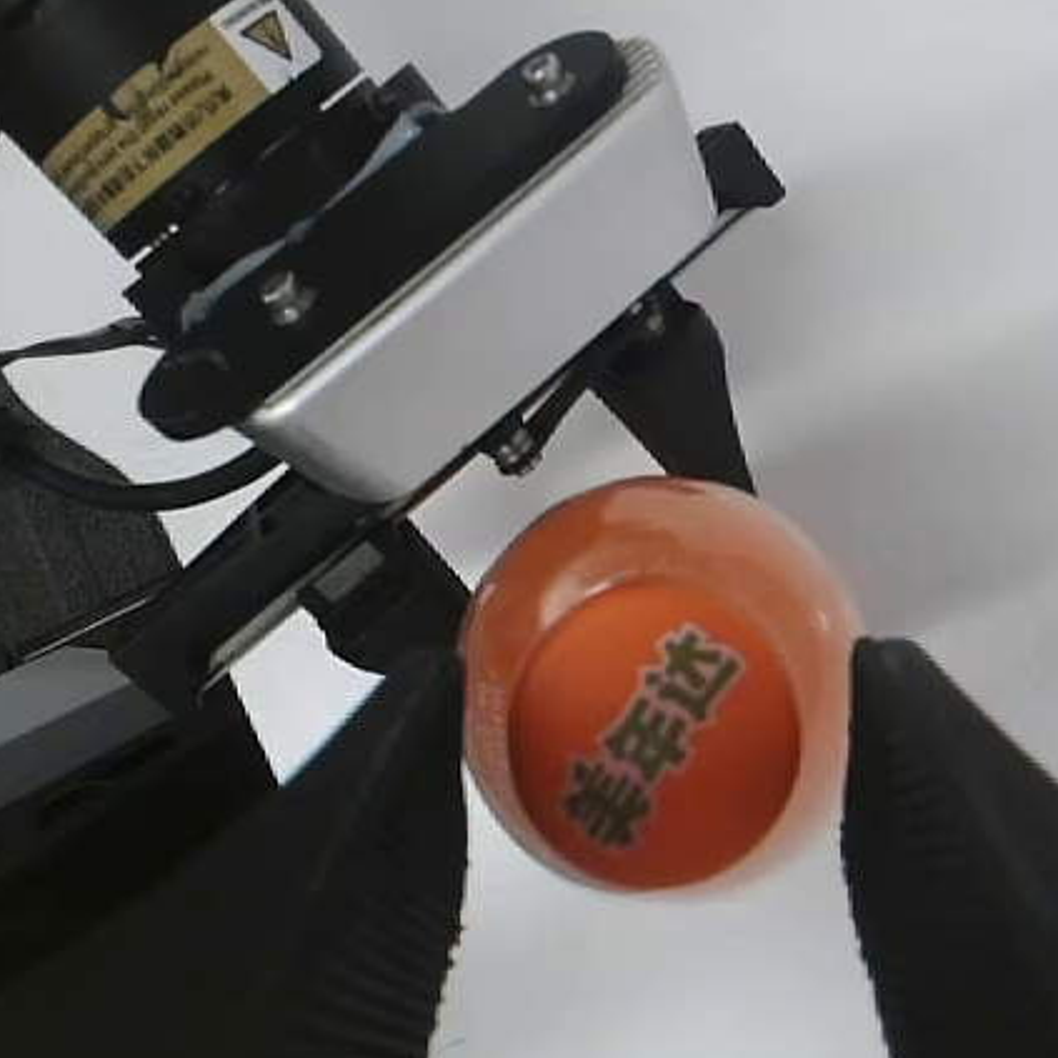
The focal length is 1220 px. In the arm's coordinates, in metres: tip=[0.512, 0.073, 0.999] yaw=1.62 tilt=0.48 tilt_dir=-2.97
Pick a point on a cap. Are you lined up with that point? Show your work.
Cap: pixel (654, 729)
Where the gripper would land: (659, 740)
Gap right in the picture ≈ 0.000 m
Gap up in the picture ≈ 0.002 m
Picture right, in the arm's axes = (cos(yaw), sin(yaw)) = (cos(1.62), sin(1.62)) = (-0.049, 0.999)
Picture up, in the arm's axes = (-sin(yaw), cos(yaw)) = (-0.999, -0.049)
Move = gap right × picture right + gap up × picture up = 0.000 × (-0.049, 0.999) + 0.002 × (-0.999, -0.049) = (-0.002, 0.000) m
Target = tip + move = (0.512, 0.073) + (-0.002, 0.000) = (0.510, 0.073) m
Length of the move = √((-0.002)² + 0.000²) = 0.002 m
Lined up (within 0.02 m)? 0.002 < 0.02, so yes
